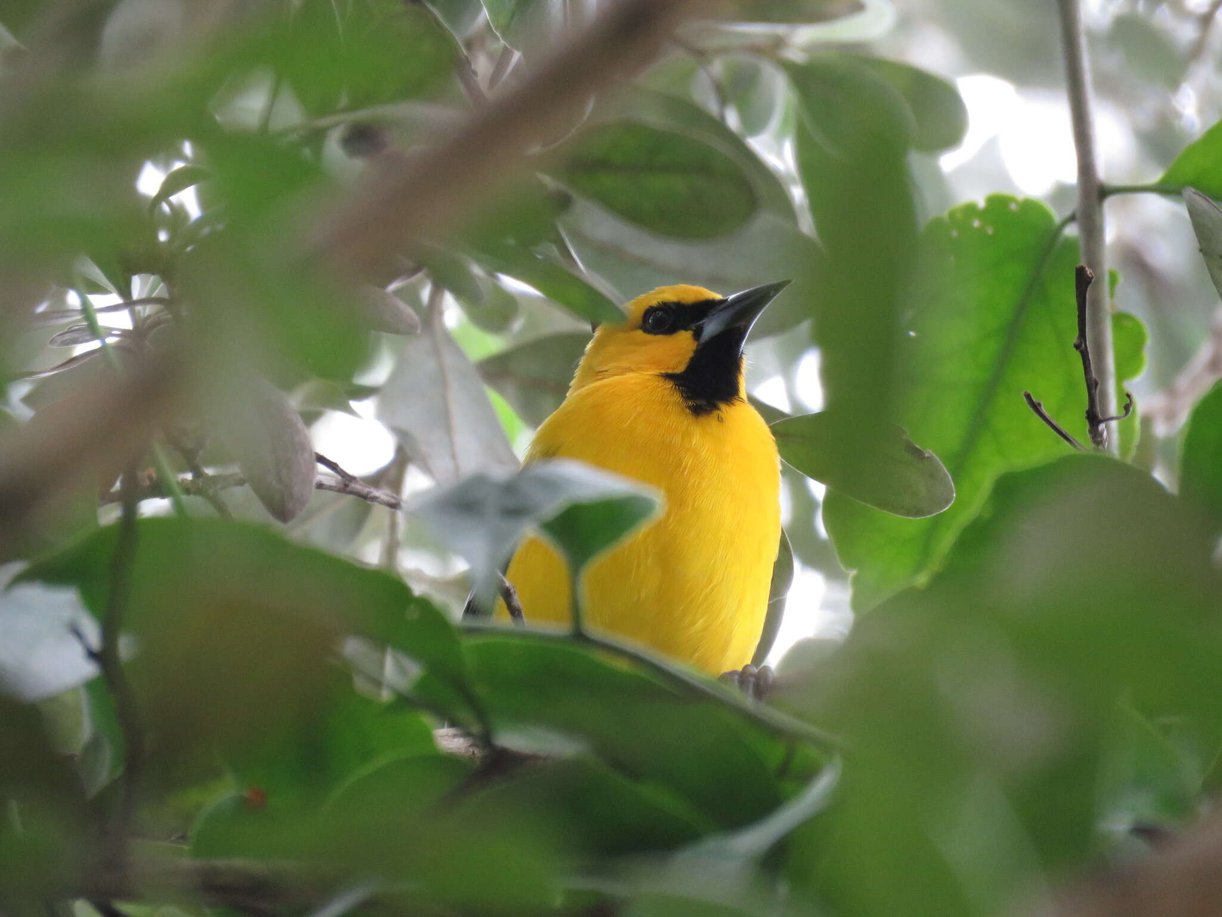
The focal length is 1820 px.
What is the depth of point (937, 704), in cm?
32.1
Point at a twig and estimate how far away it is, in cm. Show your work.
Location: (116, 669)
Edges: (120, 859), (127, 467)
Size in the image = √((127 − 120)² + (859 − 467)²) = 392 px
Real size ≈ 8.0 cm
Distance = focal length × real size ÷ size in the image = 1820 × 8.0 ÷ 392 = 37.1 cm
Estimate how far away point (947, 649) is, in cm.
32.5
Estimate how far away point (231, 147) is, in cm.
30.8
